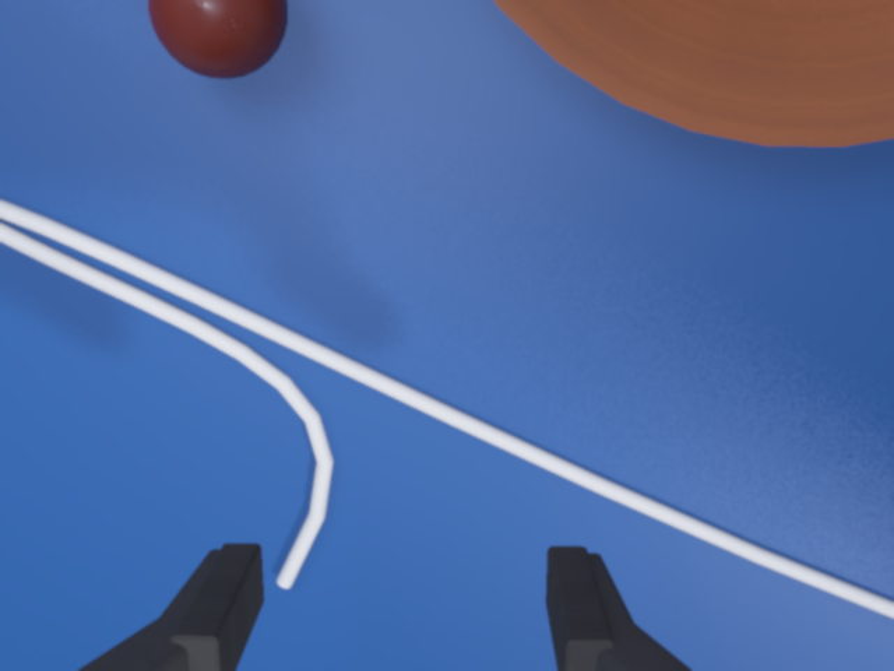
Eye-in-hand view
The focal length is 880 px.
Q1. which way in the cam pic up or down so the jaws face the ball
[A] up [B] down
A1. [A]

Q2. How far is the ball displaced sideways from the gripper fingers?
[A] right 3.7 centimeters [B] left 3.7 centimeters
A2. [B]

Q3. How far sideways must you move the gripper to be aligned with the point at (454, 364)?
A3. right 0.9 centimeters

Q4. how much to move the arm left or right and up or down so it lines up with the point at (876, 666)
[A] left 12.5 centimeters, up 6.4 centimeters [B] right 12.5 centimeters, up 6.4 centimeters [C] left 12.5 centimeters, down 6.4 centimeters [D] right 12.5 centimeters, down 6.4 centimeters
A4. [D]

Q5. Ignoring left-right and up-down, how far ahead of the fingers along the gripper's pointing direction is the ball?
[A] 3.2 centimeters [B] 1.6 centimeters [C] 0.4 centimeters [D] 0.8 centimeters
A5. [A]

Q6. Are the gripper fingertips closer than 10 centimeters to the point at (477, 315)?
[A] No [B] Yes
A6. [B]

